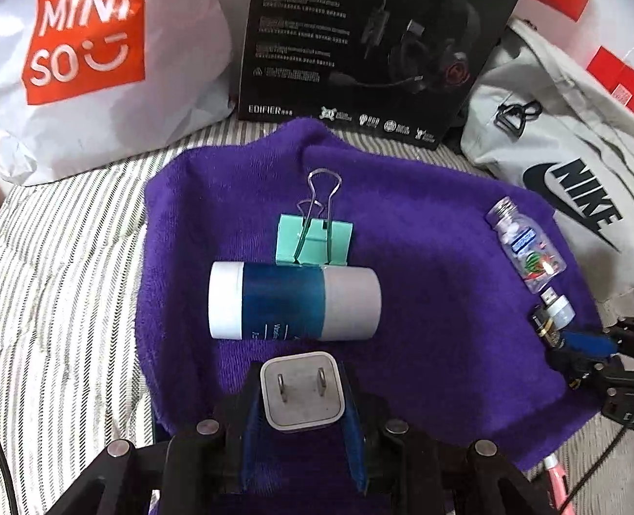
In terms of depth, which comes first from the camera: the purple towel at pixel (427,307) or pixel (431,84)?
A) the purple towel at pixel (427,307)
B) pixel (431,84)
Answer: A
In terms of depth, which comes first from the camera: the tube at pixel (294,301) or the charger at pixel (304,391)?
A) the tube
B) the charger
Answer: B
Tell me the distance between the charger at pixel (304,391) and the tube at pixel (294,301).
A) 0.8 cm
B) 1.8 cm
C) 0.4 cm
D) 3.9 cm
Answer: D
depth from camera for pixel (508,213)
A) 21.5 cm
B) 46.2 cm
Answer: A
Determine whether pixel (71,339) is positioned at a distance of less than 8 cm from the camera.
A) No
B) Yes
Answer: A
